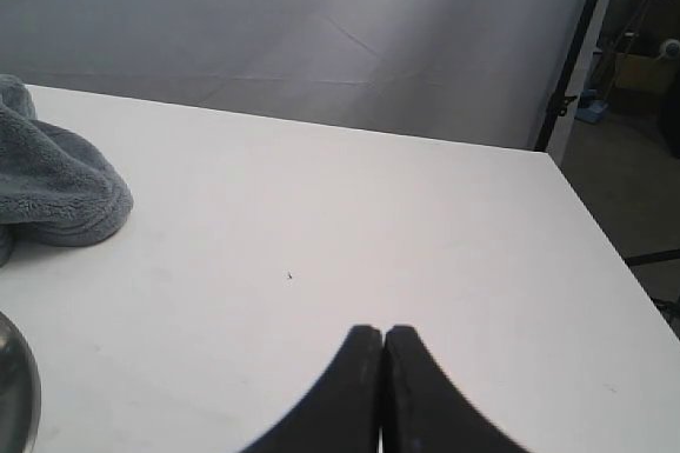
the towel at (52, 187) forward distance from tips along the approach axis = 0.292 m
the towel at (52, 187) sideways distance from gripper = 0.221 m left
